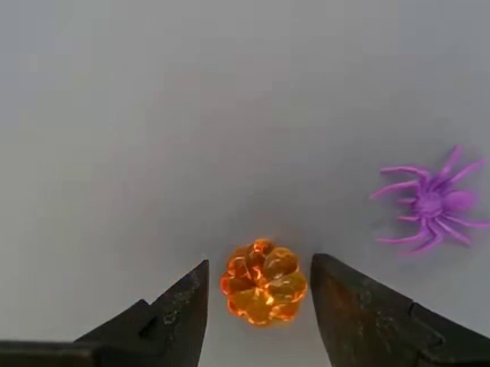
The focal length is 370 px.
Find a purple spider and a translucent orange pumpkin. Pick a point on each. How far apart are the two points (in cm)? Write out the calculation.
Purple spider: at (437, 203), depth ≈ 9.5 cm
Translucent orange pumpkin: at (264, 286), depth ≈ 9.9 cm
Difference in the image plane ≈ 5.0 cm
Depth difference = 9.9 - 9.5 = 0.4 cm
Straight-line distance = √(difference in the image plane² + depth difference²) = √(5.0² + 0.4²) = 5.0 cm
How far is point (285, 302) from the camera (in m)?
0.100
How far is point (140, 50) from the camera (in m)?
0.101
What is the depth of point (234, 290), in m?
0.101
